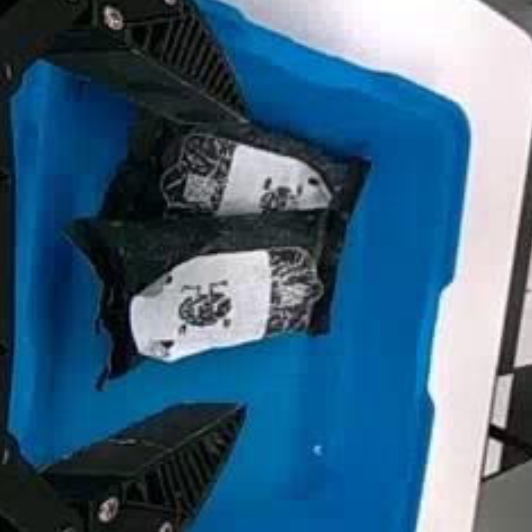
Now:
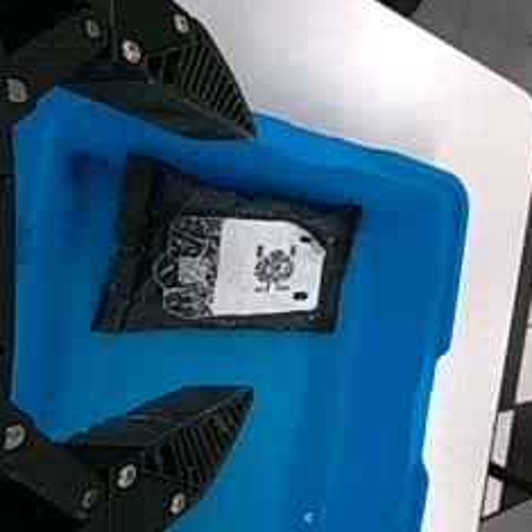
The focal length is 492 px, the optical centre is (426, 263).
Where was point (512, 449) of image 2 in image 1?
[512, 412]
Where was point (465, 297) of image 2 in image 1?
[468, 238]
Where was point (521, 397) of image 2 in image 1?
[521, 361]
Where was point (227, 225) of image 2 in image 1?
[239, 150]
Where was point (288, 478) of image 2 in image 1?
[299, 408]
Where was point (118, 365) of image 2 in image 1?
hidden
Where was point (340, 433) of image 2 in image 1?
[349, 366]
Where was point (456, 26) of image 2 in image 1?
out of view
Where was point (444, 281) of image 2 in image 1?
[449, 210]
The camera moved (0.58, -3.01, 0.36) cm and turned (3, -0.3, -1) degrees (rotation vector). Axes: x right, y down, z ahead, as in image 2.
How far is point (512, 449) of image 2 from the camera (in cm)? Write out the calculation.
In image 1: (512, 412)
Lens distortion: small
Corrected for the turn = (512, 412) rotated by (-3, 0.3, 1) degrees = (513, 442)
Disparity in y = 442 − 449 = -7 px, too small to triangulate
Depth ≈ 196.9 cm
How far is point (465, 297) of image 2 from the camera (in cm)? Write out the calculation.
In image 1: (468, 238)
Lens distortion: small
Corrected for the turn = (468, 238) rotated by (-3, 0.3, 1) degrees = (471, 265)
Disparity in y = 265 − 297 = -32 px
Pixels from centre = 265 − 263 = 2 px
Depth = (focal length × move down − pixels from centre × move ahead) / disparity = (492 × (-3.01) − 2 × 0.36) / (-32) = (-1480.92 − 0.72) / (-32) = -1481.64 / (-32) = 46.3 cm
